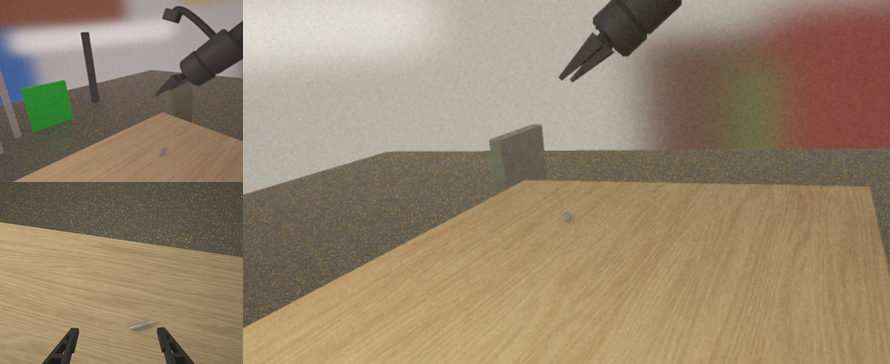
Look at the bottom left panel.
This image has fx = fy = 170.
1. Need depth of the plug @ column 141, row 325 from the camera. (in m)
0.337 m.
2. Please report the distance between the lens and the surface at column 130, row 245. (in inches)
16.5 in.
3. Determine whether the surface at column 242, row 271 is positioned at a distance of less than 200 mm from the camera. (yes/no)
No.
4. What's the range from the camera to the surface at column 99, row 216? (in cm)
150.6 cm.
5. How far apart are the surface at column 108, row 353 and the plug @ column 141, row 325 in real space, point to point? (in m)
0.084 m.
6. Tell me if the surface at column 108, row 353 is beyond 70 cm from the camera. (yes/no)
No.
